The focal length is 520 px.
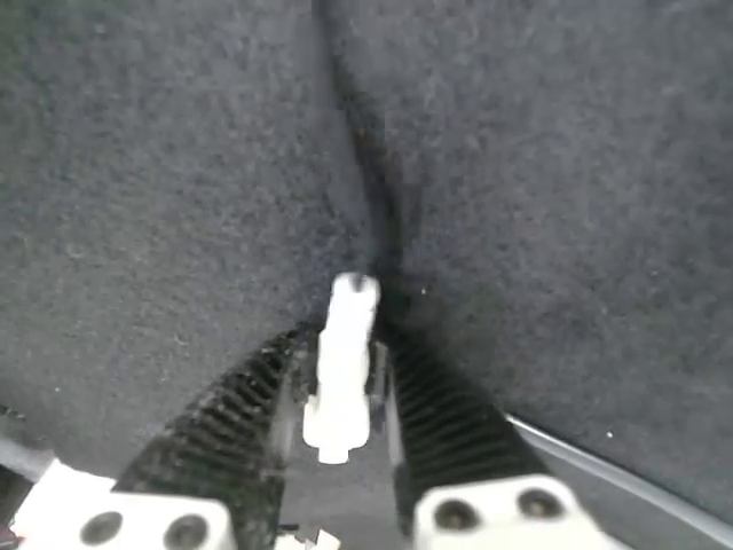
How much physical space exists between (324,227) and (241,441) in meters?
0.042

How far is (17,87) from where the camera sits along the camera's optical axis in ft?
0.302

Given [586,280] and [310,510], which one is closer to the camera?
[586,280]

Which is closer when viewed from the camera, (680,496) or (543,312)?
(543,312)

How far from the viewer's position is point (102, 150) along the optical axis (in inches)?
3.81

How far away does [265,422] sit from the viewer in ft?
0.313

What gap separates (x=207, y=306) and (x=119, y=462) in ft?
0.304

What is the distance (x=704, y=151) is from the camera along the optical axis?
0.265ft

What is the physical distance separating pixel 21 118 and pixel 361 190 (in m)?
0.064

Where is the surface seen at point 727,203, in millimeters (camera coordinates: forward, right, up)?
(86, 60, 11)

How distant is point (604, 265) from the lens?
0.097 m

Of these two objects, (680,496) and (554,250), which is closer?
(554,250)

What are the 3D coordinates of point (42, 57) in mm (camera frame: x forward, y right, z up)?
(87, -53, 35)

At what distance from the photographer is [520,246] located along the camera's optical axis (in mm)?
97

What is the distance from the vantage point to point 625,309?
10.3 cm

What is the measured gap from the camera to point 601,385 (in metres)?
0.118

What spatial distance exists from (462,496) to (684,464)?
8.7 cm
